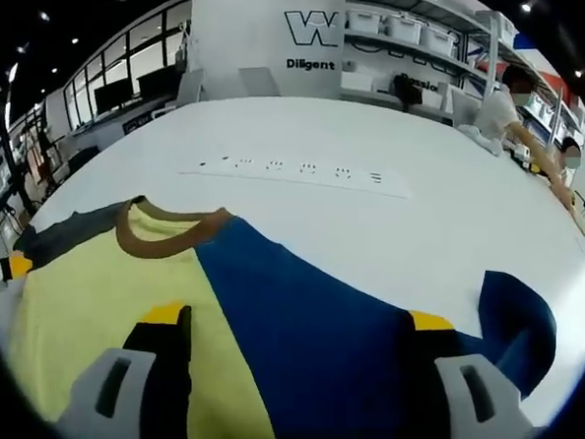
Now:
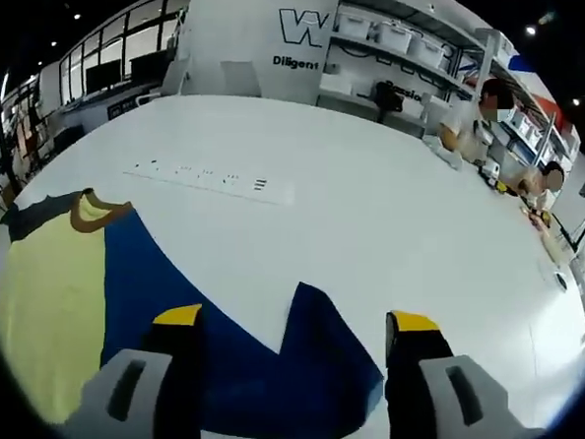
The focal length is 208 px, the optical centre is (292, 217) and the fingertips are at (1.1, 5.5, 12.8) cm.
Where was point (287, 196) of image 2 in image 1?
[403, 186]
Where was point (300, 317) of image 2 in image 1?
[492, 302]
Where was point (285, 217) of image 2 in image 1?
[418, 207]
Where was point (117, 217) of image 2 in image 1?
[213, 231]
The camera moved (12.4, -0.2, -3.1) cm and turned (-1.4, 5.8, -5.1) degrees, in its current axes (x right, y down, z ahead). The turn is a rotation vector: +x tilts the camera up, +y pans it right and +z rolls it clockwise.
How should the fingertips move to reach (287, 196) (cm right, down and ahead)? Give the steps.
Same point in image 1: (403, 186)
Lens distortion: too large to triangulate
Depth ≈ 26.4 cm
Right of the camera = (x - centre x) × depth / focal length = (287 - 292) × 26.4 / 208 = -0.6 cm
Down from the camera = (y - centre y) × depth / focal length = (196 - 217) × 26.4 / 208 = -2.7 cm
From the fingertips = (right, down, depth) - fingertips = (-0.6, -2.7, 26.4) - (1.1, 5.5, 12.8) = (-1.7, -8.2, 13.6) cm
Between the fingers? no
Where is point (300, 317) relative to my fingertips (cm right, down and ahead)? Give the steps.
Same point in image 1: (492, 302)
Lens distortion: too large to triangulate
Depth ≈ 15.0 cm
Right of the camera ≈ 0.6 cm
Down from the camera ≈ 7.8 cm
From the fingertips = (right, down, depth) - fingertips = (0.6, 7.8, 15.0) - (1.1, 5.5, 12.8) = (-0.5, 2.3, 2.2) cm
Between the fingers? no
